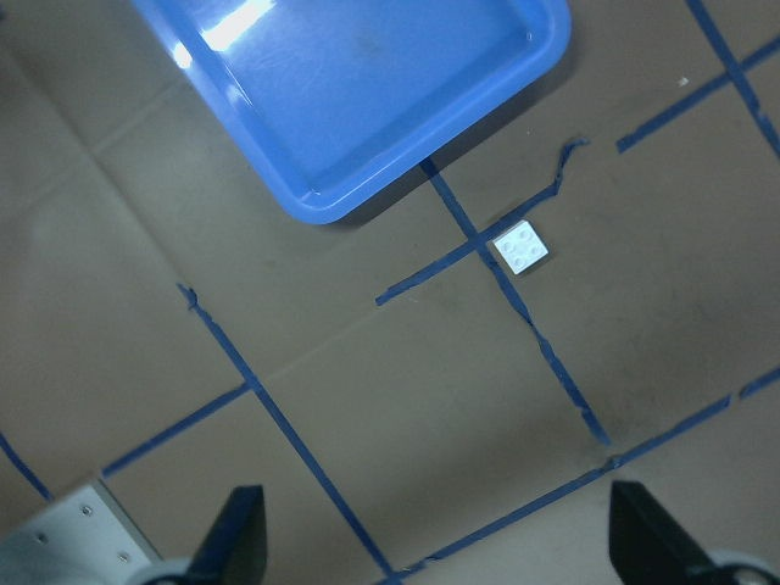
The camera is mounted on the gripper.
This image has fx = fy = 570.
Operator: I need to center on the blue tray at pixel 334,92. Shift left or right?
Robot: The answer is left.
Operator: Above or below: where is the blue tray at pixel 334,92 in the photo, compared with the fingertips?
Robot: In the photo, the blue tray at pixel 334,92 is above the fingertips.
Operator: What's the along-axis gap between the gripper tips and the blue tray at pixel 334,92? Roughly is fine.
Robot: 0.33 metres along the approach axis.
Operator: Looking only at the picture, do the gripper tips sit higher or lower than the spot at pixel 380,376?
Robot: In the picture, the gripper tips appear lower than the spot at pixel 380,376.
